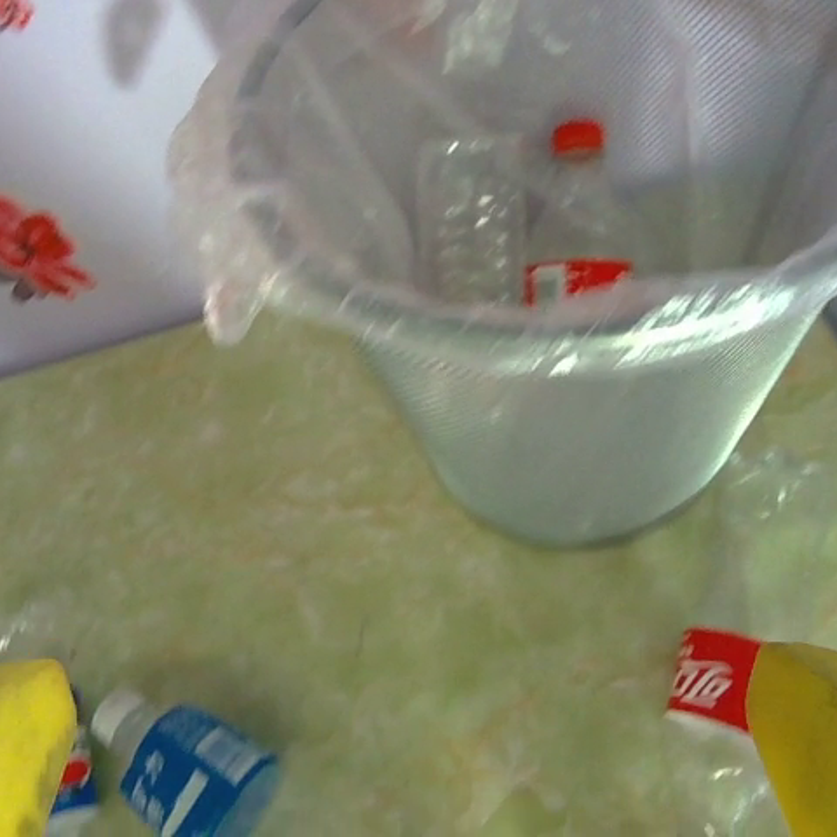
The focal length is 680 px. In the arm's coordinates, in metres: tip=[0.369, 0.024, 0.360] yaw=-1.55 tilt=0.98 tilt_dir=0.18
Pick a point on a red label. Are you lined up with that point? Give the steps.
Red label: at (717, 658)
Going straight down, the gripper lands at: (549, 782)
Gap right in the image ≈ 0.094 m
Gap up in the image ≈ 0.052 m
Image right, in the arm's axes = (cos(yaw), sin(yaw)) = (cos(-1.55), sin(-1.55)) = (0.021, -1.000)
Image up, in the arm's axes = (-sin(yaw), cos(yaw)) = (1.000, 0.021)
Move = gap right × image right + gap up × image up = 0.094 × (0.021, -1.000) + 0.052 × (1.000, 0.021) = (0.054, -0.093) m
Goal = tip + move = (0.369, 0.024) + (0.054, -0.093) = (0.423, -0.069) m
Distance to move = √(0.054² + (-0.093)²) = 0.108 m
Lined up (within 0.02 m)? 0.108 ≥ 0.02, so no
